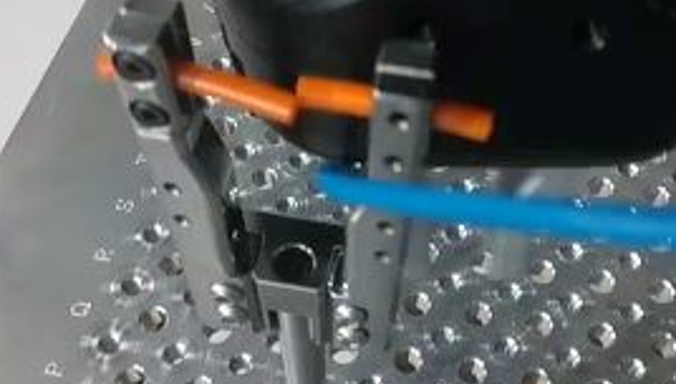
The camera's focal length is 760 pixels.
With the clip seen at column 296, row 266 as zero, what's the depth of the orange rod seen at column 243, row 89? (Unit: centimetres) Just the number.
-3.8
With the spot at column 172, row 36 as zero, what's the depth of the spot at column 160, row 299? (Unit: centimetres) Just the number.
16.9
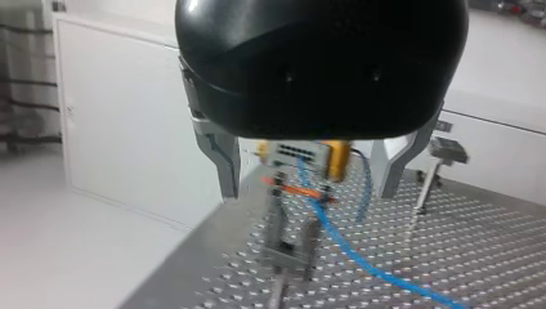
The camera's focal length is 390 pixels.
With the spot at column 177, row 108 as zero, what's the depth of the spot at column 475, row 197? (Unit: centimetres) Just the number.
-74.3
